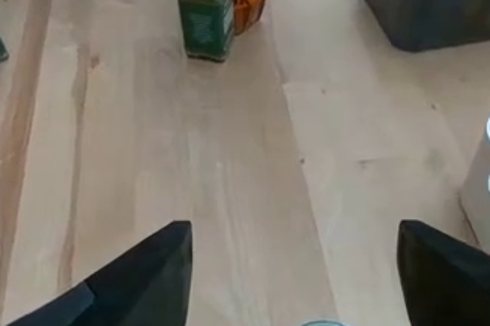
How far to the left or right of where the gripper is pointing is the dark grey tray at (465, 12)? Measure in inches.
right 7.6
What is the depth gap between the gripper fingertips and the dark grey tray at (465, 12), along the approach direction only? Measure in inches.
14.9
